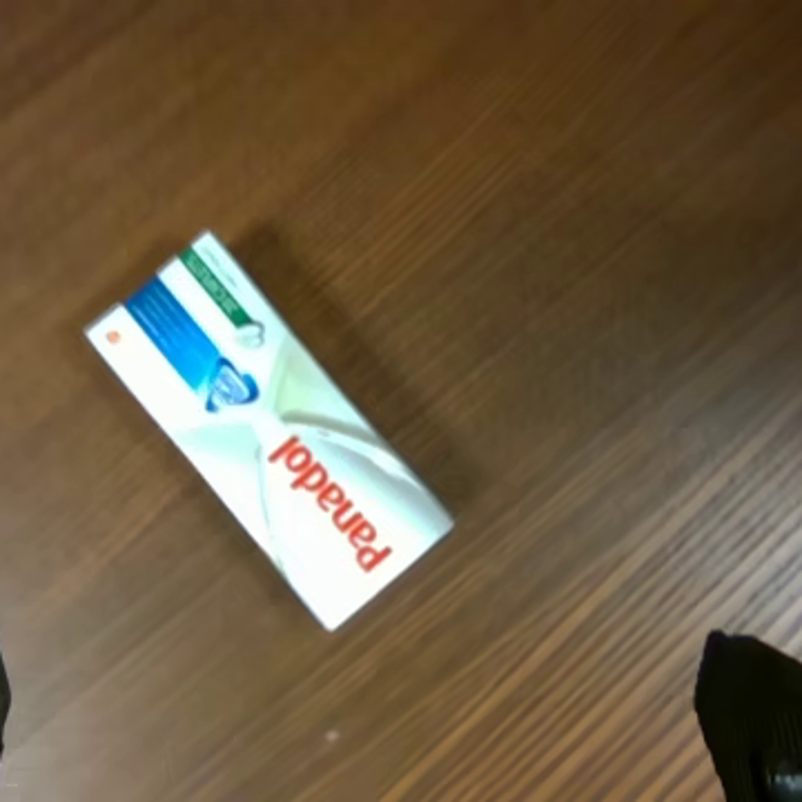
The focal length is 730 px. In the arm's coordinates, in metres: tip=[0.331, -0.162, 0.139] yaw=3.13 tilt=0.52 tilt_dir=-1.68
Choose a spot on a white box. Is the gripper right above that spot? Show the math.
White box: at (304, 471)
Going straight down, the gripper lands at: (347, 550)
Error right in the picture ≈ -0.013 m
Error up in the picture ≈ 0.024 m
Picture right, in the arm's axes = (cos(yaw), sin(yaw)) = (cos(3.13), sin(3.13)) = (-1.000, 0.012)
Picture up, in the arm's axes = (-sin(yaw), cos(yaw)) = (-0.012, -1.000)
Move = error right × picture right + error up × picture up = -0.013 × (-1.000, 0.012) + 0.024 × (-0.012, -1.000) = (0.013, -0.024) m
Target = tip + move = (0.331, -0.162) + (0.013, -0.024) = (0.344, -0.186) m
Length of the move = √(0.013² + (-0.024)²) = 0.027 m
Lined up (within 0.02 m)? 0.027 ≥ 0.02, so no
